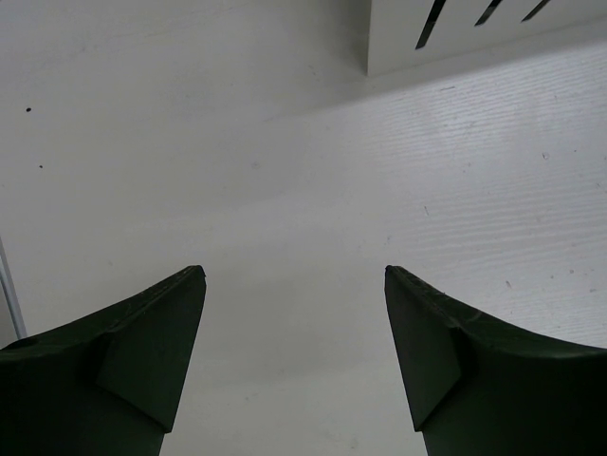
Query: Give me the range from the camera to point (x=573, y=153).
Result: 255 millimetres
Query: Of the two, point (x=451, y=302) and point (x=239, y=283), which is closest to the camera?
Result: point (x=451, y=302)
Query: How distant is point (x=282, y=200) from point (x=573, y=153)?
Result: 210 millimetres
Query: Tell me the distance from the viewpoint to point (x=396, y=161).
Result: 274 millimetres
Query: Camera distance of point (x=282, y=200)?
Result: 290 millimetres
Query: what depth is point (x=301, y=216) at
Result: 289 millimetres
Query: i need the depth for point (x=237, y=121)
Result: 288 millimetres
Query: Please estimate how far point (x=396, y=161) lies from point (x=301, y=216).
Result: 82 millimetres
